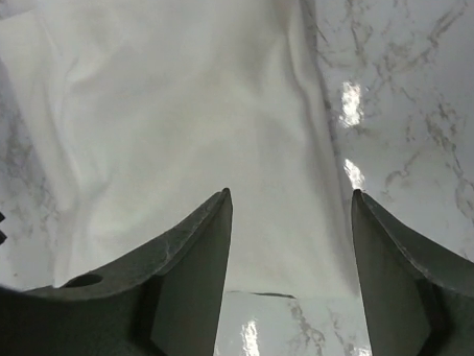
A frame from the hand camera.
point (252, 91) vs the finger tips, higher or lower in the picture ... Higher.
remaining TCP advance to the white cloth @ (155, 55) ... 0.083 m.
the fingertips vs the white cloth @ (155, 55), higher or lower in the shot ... Lower.
